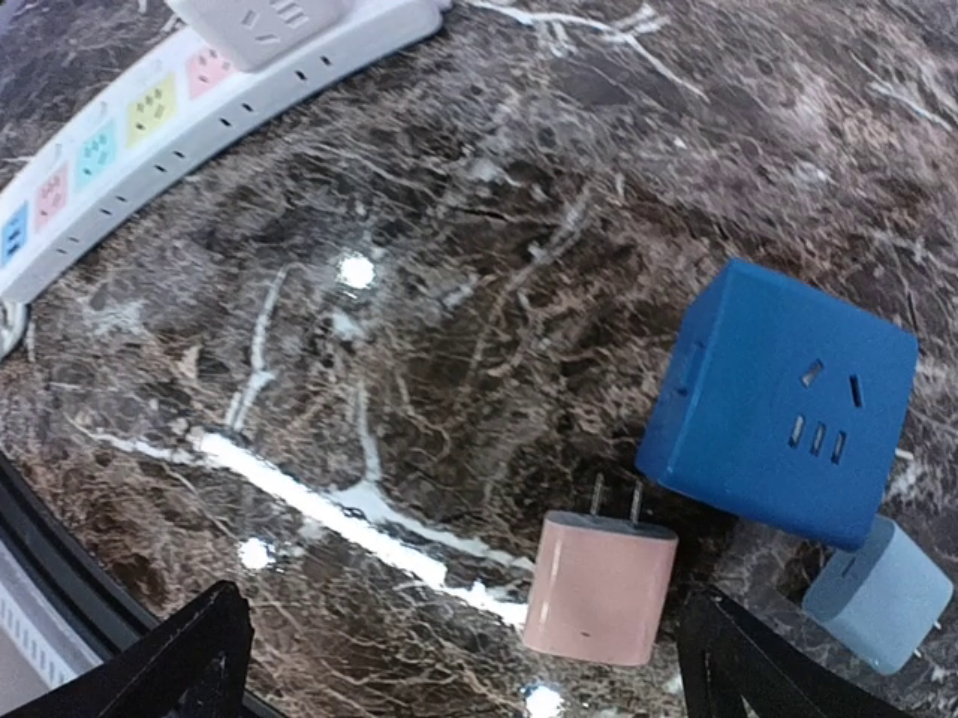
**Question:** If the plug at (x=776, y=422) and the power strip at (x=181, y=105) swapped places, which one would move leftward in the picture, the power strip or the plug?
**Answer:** the plug

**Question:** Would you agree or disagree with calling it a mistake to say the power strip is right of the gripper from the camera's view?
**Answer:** agree

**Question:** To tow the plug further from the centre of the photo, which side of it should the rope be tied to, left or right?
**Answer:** right

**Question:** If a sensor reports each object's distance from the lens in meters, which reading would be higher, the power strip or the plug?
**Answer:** the power strip

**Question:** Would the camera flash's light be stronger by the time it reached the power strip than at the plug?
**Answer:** no

